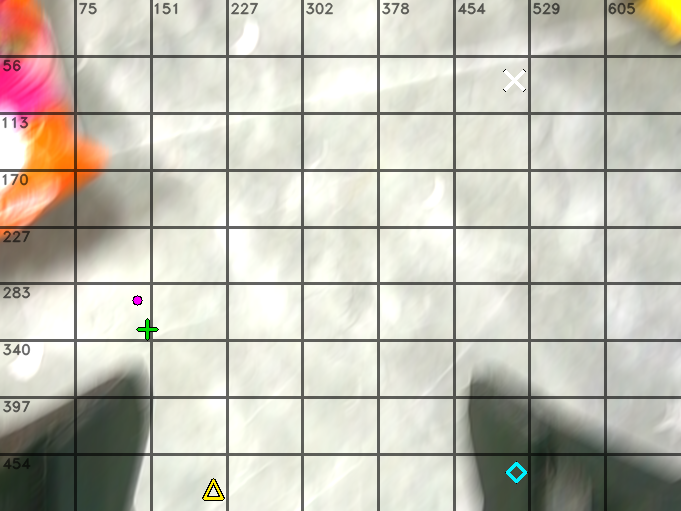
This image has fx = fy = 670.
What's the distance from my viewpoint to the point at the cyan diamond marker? 11.1 cm.
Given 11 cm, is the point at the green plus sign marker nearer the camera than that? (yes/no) No.
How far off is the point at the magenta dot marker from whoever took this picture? 27.2 cm.
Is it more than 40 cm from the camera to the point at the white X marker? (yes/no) No.
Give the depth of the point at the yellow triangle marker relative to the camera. 26.9 cm.
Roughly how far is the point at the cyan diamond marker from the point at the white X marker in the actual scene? 19.3 cm.
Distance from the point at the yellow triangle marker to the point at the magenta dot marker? 8.4 cm.
